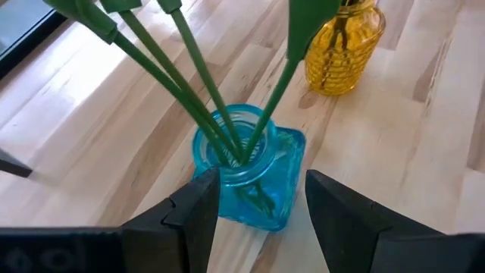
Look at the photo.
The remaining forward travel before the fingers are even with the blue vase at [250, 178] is 0.010 meters.
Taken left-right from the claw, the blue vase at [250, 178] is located 0.007 meters to the left.
